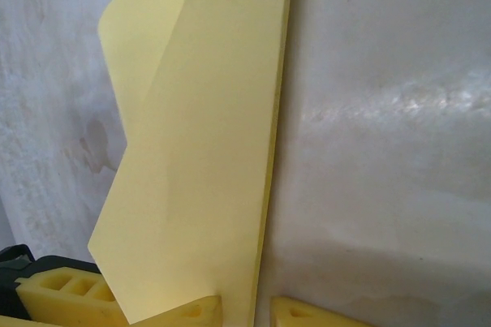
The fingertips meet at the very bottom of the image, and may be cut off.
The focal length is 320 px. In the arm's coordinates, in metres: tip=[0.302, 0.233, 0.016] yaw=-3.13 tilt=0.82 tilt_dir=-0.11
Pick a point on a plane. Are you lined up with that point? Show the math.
Plane: at (195, 156)
Spot straight below the gripper: (251, 308)
Gap right in the picture ≈ -0.017 m
Gap up in the picture ≈ 0.044 m
Picture right, in the arm's axes = (cos(yaw), sin(yaw)) = (cos(-3.13), sin(-3.13)) = (-1.000, -0.012)
Picture up, in the arm's axes = (-sin(yaw), cos(yaw)) = (0.012, -1.000)
Move = gap right × picture right + gap up × picture up = -0.017 × (-1.000, -0.012) + 0.044 × (0.012, -1.000) = (0.018, -0.044) m
New position = tip + move = (0.302, 0.233) + (0.018, -0.044) = (0.320, 0.189) m
Length of the move = √(0.018² + (-0.044)²) = 0.048 m
Lined up (within 0.02 m)? 0.048 ≥ 0.02, so no
